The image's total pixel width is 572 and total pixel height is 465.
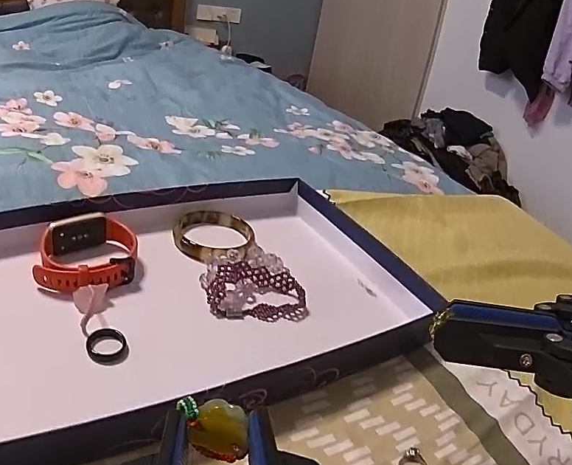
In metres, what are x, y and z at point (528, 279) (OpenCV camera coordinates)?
(0.255, 0.038, 0.424)

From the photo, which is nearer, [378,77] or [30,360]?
[30,360]

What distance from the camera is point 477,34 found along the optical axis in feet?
5.711

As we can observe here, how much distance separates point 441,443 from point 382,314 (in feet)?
0.354

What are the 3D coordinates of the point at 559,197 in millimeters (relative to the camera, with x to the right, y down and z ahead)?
(1057, -175, 1523)

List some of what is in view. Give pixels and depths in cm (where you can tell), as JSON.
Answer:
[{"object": "dark blue box", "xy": [62, 460], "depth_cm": 15.5}, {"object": "black ring", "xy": [106, 344]}, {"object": "tortoiseshell bangle", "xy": [214, 234]}, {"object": "orange watch", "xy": [84, 260]}, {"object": "purple bead bracelet", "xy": [253, 292]}, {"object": "amber-green pendant", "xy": [220, 438], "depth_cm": 11.2}]

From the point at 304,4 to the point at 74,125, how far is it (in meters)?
2.208

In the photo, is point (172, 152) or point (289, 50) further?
point (289, 50)

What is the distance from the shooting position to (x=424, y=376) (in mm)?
269

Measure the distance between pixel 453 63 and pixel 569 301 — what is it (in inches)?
77.90

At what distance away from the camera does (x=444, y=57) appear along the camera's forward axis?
1.911 meters

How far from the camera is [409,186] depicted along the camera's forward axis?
0.820 metres

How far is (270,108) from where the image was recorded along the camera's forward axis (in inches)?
43.64

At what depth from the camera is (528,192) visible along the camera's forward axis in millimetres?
1640

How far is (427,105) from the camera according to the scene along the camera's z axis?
2.048 m

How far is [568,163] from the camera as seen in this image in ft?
4.823

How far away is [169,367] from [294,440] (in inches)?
2.99

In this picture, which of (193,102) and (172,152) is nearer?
(172,152)
